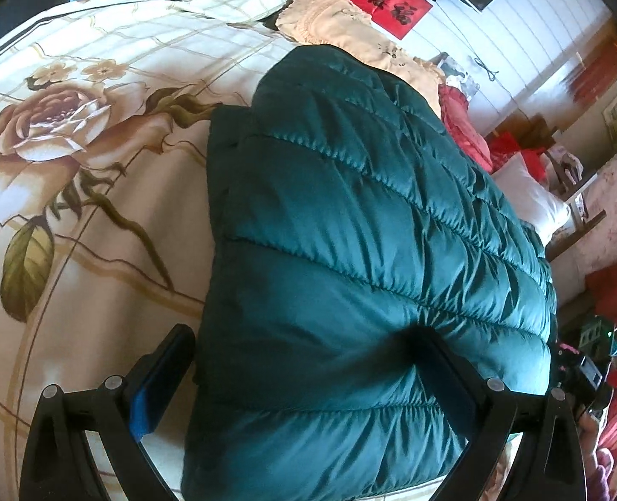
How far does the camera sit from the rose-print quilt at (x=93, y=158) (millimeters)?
Approx. 120 mm.
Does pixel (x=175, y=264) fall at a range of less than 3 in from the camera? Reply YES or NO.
NO.
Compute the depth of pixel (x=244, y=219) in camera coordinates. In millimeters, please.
Approx. 84 mm.
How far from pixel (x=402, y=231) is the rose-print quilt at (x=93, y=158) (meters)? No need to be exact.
Approx. 0.18 m.
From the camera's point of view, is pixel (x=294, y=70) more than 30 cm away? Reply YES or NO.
NO.
